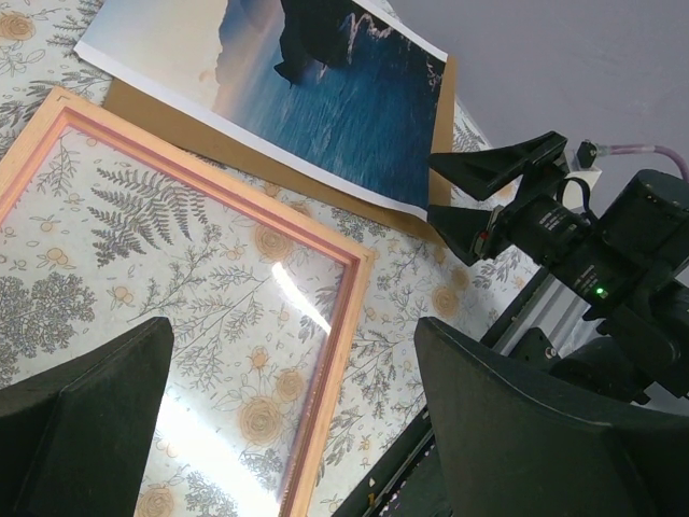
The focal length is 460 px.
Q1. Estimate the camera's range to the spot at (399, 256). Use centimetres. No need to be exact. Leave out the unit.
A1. 54

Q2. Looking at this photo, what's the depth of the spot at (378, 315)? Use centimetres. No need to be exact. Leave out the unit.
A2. 50

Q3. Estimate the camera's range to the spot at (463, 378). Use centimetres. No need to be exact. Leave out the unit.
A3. 11

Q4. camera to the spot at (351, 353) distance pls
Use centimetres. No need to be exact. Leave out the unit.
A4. 47

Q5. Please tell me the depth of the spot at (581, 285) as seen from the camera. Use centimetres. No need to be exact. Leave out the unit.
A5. 42

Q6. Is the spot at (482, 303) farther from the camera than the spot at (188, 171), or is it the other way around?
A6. spot at (482, 303)

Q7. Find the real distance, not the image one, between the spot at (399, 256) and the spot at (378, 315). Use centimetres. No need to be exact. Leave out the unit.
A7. 8

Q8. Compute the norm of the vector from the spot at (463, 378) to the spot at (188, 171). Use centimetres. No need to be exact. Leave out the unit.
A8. 37

